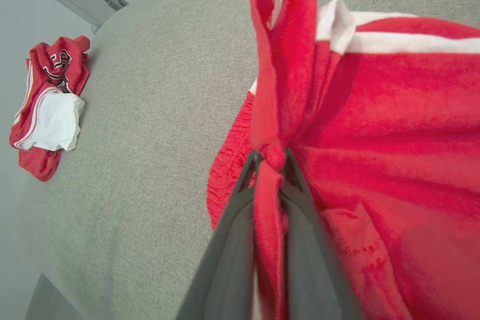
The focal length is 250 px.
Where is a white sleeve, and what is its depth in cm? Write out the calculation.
Location: (57, 129)
Edges: (47, 149), (65, 93)
Span in pixels = sqrt((65 - 47)^2 + (149 - 93)^2) = 59 px
Physical span ≈ 9.2 cm
Depth = focal length * physical span / span in pixels = 250 * 9.2 / 59 = 39.0 cm
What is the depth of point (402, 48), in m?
0.12
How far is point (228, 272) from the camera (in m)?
0.06
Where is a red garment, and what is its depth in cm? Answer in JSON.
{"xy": [59, 73], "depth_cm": 43.5}
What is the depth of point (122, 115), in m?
0.33
